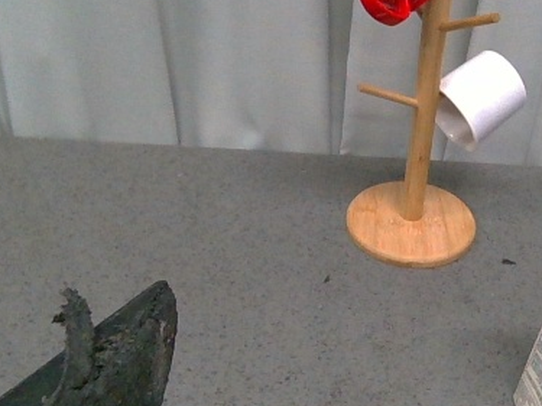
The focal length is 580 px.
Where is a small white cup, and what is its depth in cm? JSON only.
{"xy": [483, 91], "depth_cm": 49.7}
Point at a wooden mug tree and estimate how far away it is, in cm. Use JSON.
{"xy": [409, 221], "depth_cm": 57.0}
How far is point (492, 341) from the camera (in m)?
0.463
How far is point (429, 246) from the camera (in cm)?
54.3
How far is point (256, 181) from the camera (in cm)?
63.3
